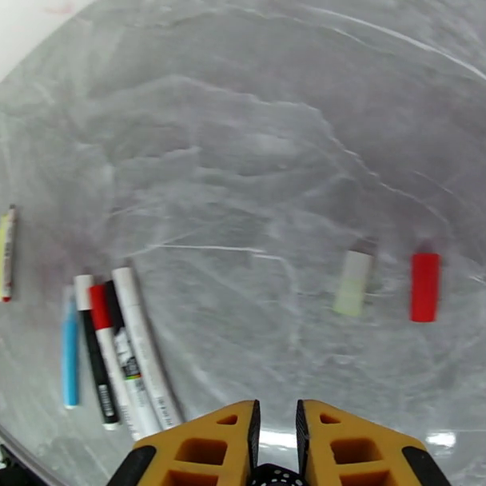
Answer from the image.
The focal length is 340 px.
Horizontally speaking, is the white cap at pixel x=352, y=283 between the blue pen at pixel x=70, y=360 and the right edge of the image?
yes
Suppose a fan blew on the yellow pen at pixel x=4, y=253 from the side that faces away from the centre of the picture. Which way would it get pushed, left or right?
right
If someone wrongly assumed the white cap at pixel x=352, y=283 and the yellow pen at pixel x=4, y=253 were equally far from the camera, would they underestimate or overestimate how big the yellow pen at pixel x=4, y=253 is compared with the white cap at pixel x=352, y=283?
underestimate
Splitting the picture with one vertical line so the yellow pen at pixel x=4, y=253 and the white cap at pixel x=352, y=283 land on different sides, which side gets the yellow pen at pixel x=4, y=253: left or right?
left
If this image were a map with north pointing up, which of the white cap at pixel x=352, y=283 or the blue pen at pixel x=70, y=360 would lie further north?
the white cap
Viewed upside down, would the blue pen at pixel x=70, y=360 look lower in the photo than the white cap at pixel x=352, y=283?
no
